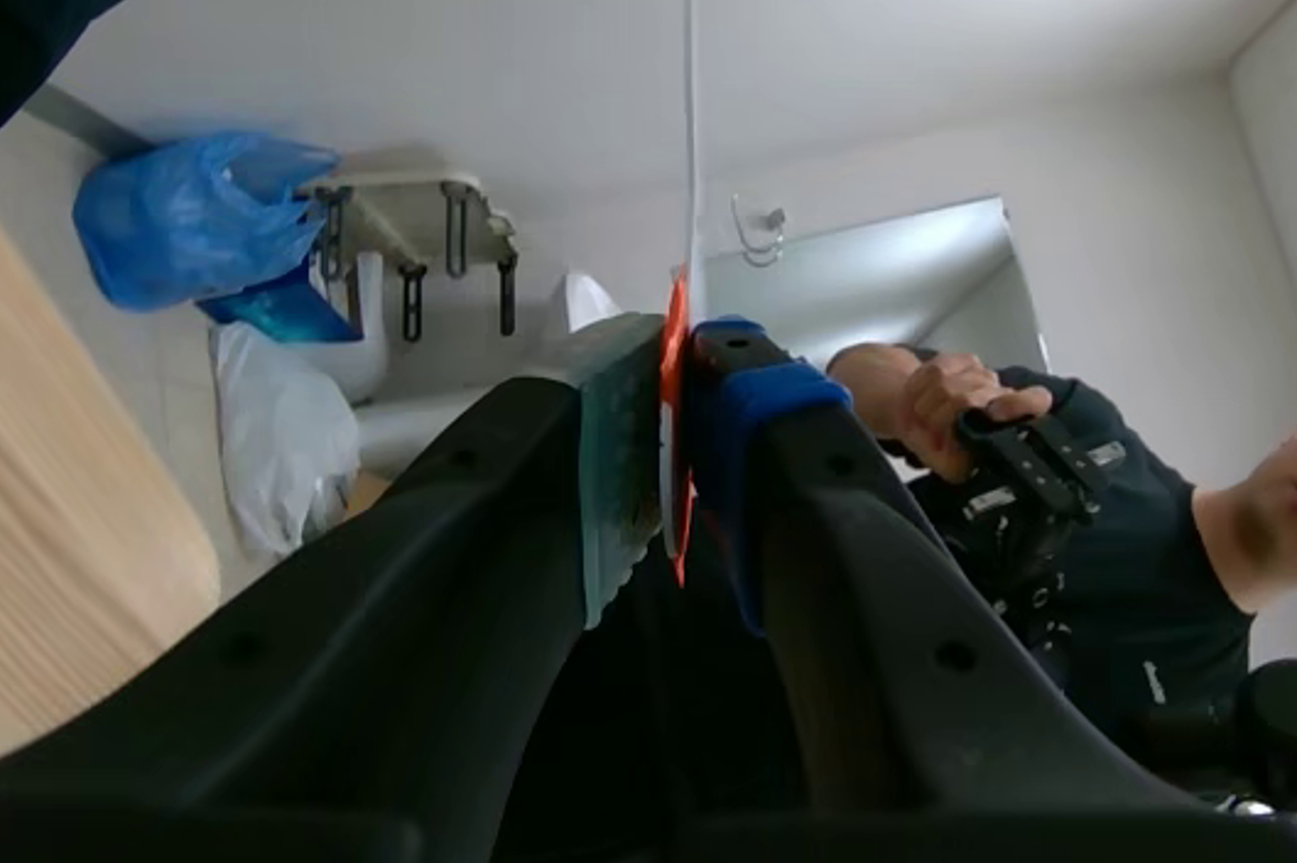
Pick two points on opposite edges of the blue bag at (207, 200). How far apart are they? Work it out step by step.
Real size ≈ 27.9 cm
Edges: (194, 138), (228, 294)
Size in pixels = sqrt((228 - 194)^2 + (294 - 138)^2) = 160 px
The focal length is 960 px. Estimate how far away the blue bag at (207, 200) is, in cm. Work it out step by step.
Depth = focal length * real size / size in pixels = 960 * 27.9 / 160 = 167.4 cm
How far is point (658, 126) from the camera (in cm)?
211.8
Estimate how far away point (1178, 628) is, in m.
0.922
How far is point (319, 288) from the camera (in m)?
1.911
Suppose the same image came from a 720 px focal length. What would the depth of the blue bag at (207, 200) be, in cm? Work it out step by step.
Depth = focal length * real size / size in pixels = 720 * 27.9 / 160 = 125.5 cm
